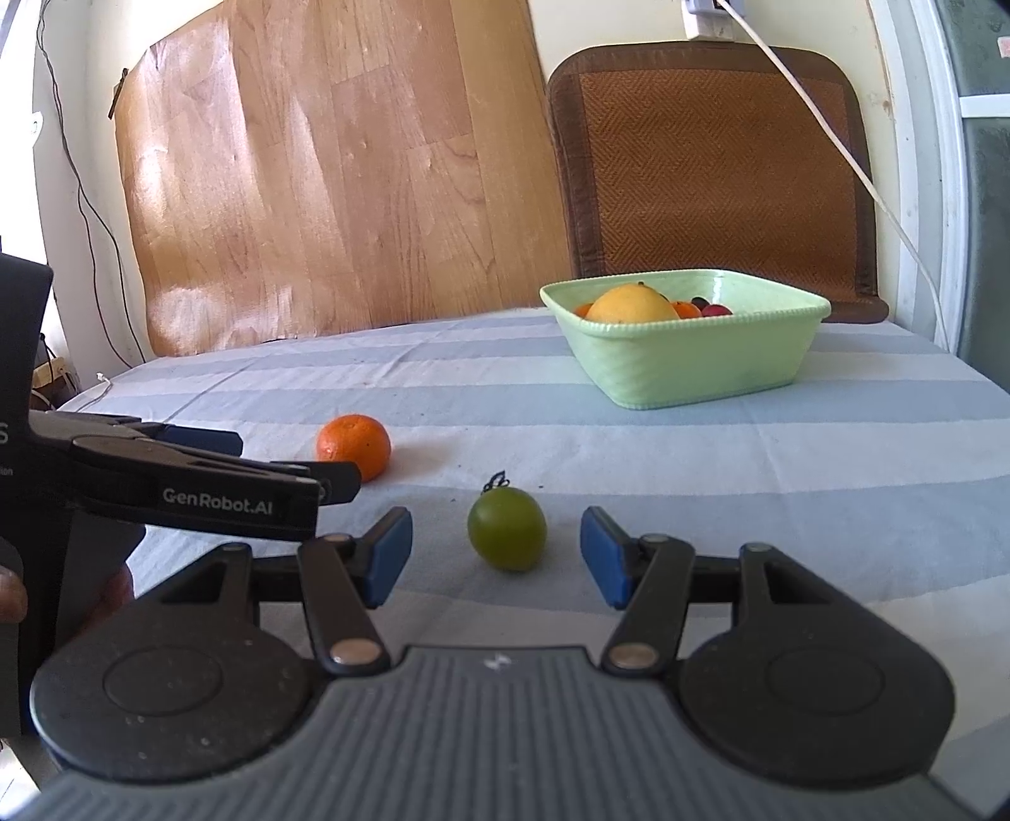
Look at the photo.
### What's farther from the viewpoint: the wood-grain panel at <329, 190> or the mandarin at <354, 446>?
the wood-grain panel

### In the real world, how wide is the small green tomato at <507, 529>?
31 millimetres

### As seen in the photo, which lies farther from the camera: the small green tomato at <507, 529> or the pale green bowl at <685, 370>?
the pale green bowl

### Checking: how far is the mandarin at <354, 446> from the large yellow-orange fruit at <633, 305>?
170 millimetres

